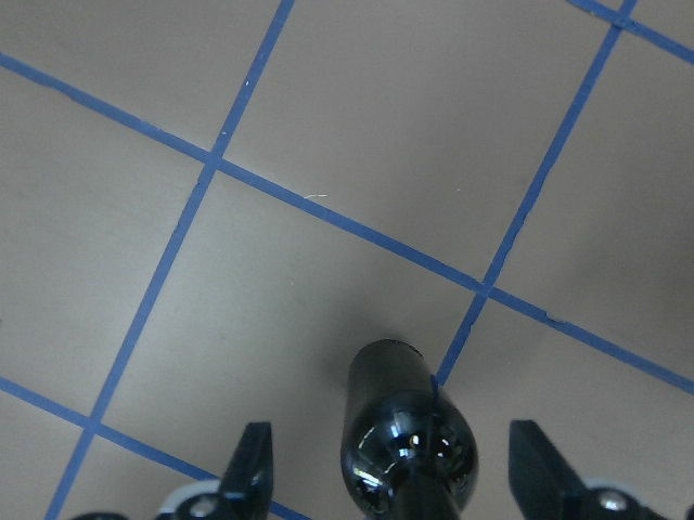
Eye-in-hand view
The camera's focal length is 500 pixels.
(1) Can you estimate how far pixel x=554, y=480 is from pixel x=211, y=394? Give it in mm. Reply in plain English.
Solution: The distance from pixel x=211, y=394 to pixel x=554, y=480 is 342 millimeters.
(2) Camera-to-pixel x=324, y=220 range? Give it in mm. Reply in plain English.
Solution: From where the picture was taken, pixel x=324, y=220 is about 404 millimeters away.
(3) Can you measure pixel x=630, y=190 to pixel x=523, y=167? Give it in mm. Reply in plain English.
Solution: A string stretched from pixel x=630, y=190 to pixel x=523, y=167 would measure 89 millimeters.
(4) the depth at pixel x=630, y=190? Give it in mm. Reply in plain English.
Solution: The distance between the lens and pixel x=630, y=190 is 403 millimeters.
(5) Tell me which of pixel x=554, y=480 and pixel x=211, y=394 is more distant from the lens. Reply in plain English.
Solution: Between pixel x=554, y=480 and pixel x=211, y=394, the one lying at greater depth is pixel x=211, y=394.
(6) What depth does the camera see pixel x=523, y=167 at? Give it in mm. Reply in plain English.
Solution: From where the picture was taken, pixel x=523, y=167 is about 401 millimeters away.
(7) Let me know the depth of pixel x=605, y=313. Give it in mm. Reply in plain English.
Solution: From the viewpoint of this photo, pixel x=605, y=313 is 408 millimeters away.
